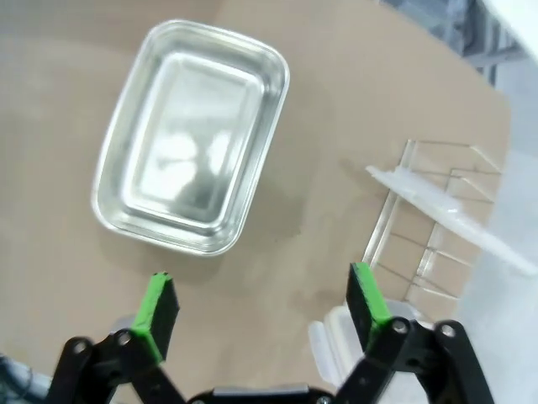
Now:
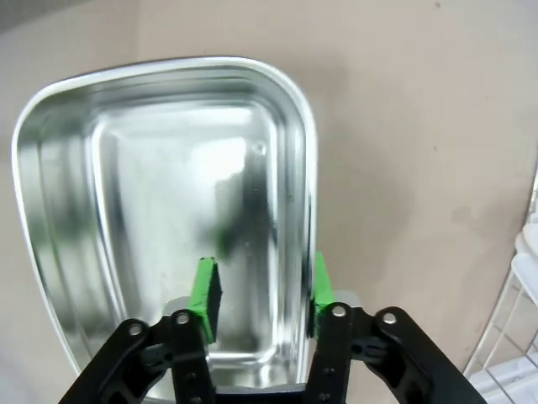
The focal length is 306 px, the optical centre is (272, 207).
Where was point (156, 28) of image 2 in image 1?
[225, 22]
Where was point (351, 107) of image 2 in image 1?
[308, 95]
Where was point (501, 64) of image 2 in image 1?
[399, 100]
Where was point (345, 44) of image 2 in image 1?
[314, 65]
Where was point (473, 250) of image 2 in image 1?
[361, 196]
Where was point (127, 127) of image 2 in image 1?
[193, 64]
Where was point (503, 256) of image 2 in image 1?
[382, 210]
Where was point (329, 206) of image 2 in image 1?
[283, 139]
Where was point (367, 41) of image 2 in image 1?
[325, 67]
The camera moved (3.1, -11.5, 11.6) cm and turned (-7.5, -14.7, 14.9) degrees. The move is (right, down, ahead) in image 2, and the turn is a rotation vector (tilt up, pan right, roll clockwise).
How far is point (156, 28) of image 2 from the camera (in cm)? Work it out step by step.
Same point in image 1: (225, 22)
Lens distortion: too large to triangulate
Depth ≈ 14.0 cm
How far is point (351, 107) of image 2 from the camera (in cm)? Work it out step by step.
Same point in image 1: (308, 95)
Lens distortion: too large to triangulate
Depth ≈ 15.1 cm
